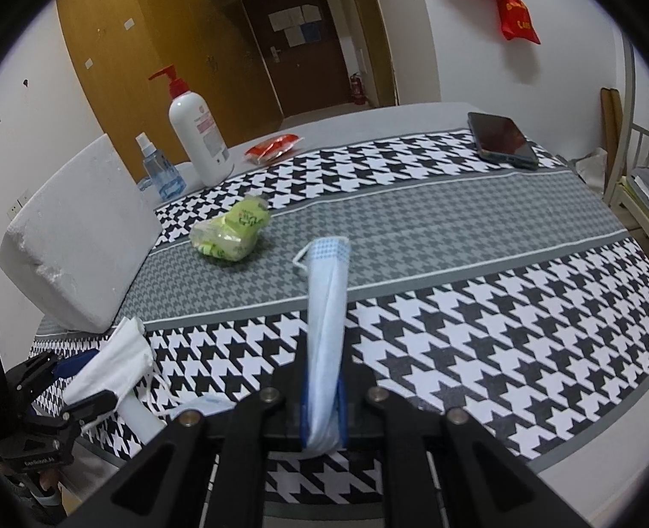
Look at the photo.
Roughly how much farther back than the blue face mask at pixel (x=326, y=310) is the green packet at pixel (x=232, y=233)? About 9.3 cm further away.
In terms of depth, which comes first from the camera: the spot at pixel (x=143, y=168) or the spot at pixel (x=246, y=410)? The spot at pixel (x=246, y=410) is the nearer one.
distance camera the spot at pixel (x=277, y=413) Roughly 7.2 cm from the viewpoint.
